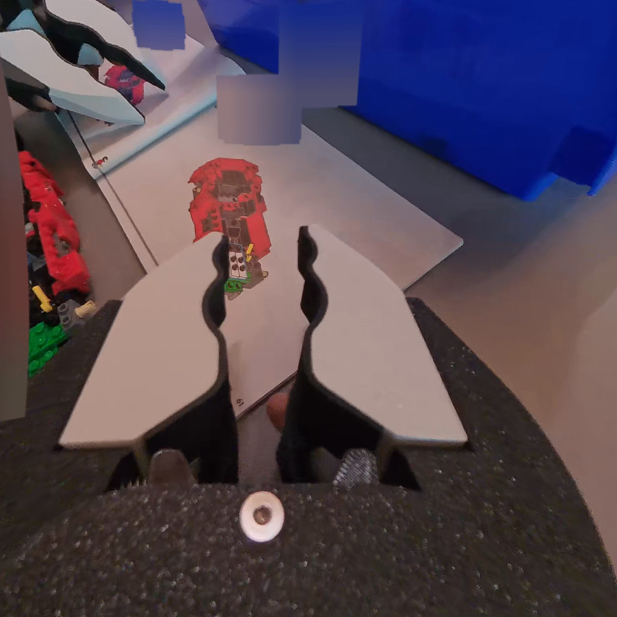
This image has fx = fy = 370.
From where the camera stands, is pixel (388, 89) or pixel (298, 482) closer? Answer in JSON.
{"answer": "pixel (298, 482)"}
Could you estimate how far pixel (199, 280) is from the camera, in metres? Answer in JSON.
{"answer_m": 0.098}
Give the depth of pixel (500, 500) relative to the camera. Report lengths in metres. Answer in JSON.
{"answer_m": 0.062}
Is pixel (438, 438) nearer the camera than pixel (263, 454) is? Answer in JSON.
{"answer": true}
